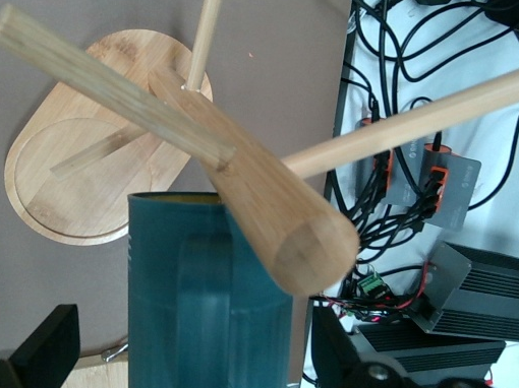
Need to move the gripper toward the thinner pegs seen at x=115, y=84 — which way sideways should it go?
=> left
Image-space vertical direction needed to move the thick central peg seen at x=268, y=191 onto the thinner pegs seen at x=115, y=84: up or down?
=> up
Moving the gripper left: does that take it away from the thick central peg seen at x=268, y=191? Return a boolean.
=> True
